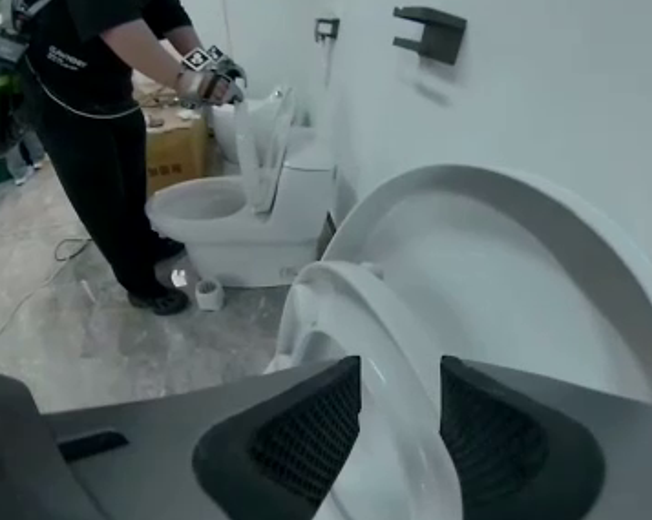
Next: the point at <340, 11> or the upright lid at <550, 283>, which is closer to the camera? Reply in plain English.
The upright lid at <550, 283> is in front.
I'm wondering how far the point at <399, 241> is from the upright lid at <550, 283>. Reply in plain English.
approx 13.6 centimeters
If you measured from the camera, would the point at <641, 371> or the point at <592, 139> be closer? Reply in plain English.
Closer: the point at <641, 371>
